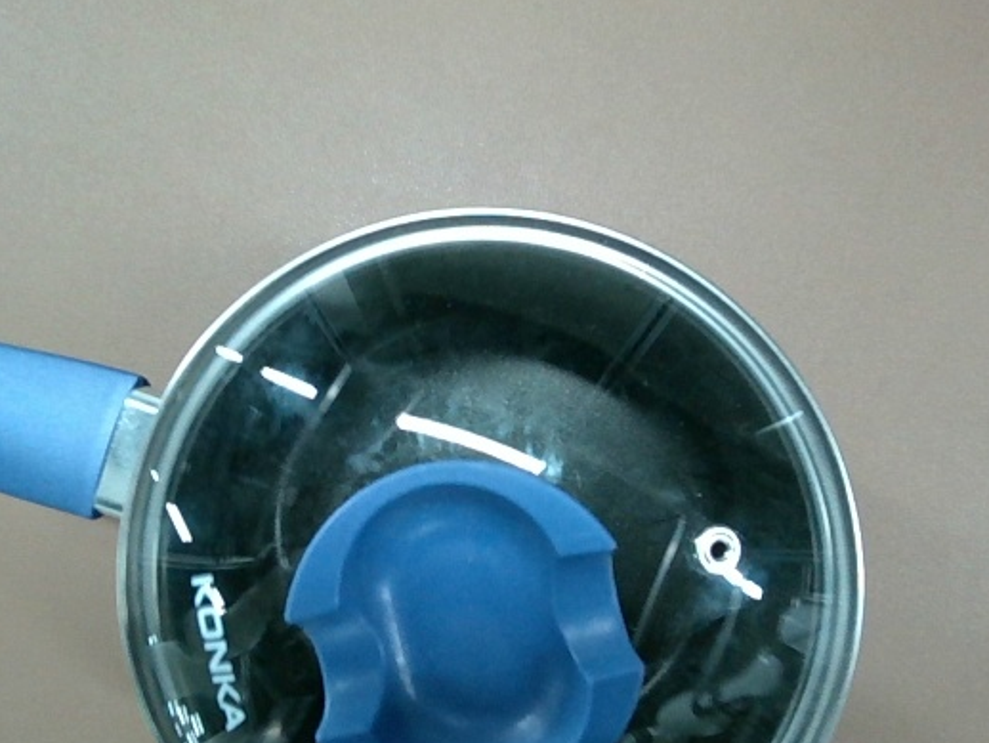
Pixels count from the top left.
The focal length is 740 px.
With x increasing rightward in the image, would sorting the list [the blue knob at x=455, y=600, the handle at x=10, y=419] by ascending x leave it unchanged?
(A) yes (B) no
(B) no
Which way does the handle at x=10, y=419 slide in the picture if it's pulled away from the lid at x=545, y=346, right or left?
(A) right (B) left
(B) left
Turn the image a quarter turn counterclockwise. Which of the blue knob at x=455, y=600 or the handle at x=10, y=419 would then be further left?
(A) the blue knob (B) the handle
(B) the handle
